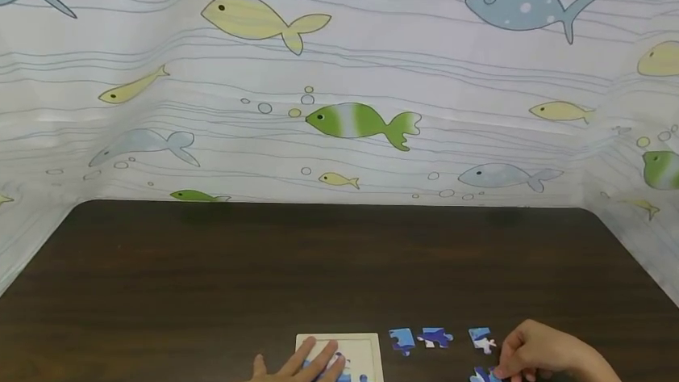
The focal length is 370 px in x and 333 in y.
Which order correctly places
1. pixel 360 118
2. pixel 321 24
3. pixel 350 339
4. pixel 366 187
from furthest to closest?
pixel 366 187 > pixel 360 118 > pixel 350 339 > pixel 321 24

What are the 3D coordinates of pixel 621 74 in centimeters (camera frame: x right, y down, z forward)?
(38.2, -17.4, 48.6)

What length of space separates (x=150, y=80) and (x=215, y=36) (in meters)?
0.106

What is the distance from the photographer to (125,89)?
18.32 inches

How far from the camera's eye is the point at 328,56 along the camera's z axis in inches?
18.93

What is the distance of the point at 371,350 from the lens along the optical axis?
496mm

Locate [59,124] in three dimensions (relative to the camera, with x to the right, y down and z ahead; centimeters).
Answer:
(-34.3, -9.1, 47.5)

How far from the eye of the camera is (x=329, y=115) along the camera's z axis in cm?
56.0

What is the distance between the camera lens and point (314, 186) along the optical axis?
25.86 inches

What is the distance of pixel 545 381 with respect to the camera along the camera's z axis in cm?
45.6

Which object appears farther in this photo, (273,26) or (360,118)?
(360,118)

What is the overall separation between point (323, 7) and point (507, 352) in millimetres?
530

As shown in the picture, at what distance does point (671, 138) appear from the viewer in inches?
21.74

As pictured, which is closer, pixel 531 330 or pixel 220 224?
pixel 531 330

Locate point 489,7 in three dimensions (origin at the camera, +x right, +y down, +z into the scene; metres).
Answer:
(0.183, -0.247, 0.442)

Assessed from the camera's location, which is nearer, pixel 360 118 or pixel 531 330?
pixel 531 330

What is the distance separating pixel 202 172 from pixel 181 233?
0.120 m

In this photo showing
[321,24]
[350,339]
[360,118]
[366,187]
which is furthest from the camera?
[366,187]

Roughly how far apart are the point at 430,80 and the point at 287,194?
330mm

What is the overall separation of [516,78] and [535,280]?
360 millimetres

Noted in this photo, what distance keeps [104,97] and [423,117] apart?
418 mm

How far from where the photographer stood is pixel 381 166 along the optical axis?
0.614 meters

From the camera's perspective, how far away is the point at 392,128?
0.569m
